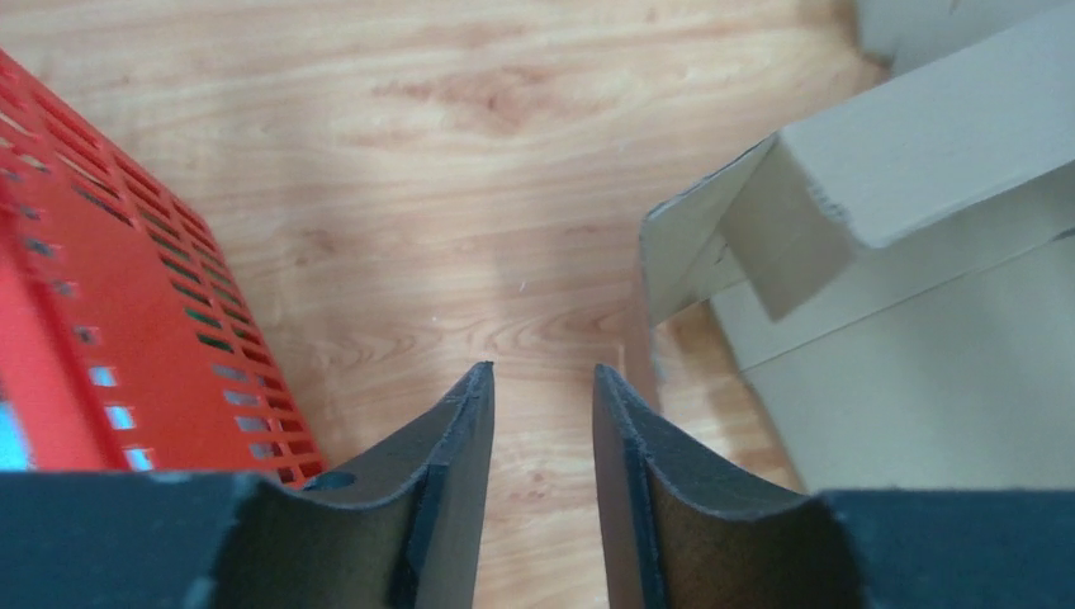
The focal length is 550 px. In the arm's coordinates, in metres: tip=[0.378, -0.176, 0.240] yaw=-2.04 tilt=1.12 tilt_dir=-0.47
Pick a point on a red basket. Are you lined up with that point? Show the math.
Red basket: pixel (143, 386)
Going straight down, the gripper lands at: (540, 412)
Offset right in the picture ≈ -0.139 m
Offset up in the picture ≈ -0.002 m
Picture right, in the arm's axes = (cos(yaw), sin(yaw)) = (cos(-2.04), sin(-2.04)) = (-0.452, -0.892)
Picture up, in the arm's axes = (-sin(yaw), cos(yaw)) = (0.892, -0.452)
Move = offset right × picture right + offset up × picture up = -0.139 × (-0.452, -0.892) + (-0.002) × (0.892, -0.452) = (0.061, 0.125) m
Goal = tip + move = (0.378, -0.176) + (0.061, 0.125) = (0.439, -0.051) m
Distance to move = √(0.061² + 0.125²) = 0.139 m
Lined up (within 0.02 m)? 0.139 ≥ 0.02, so no
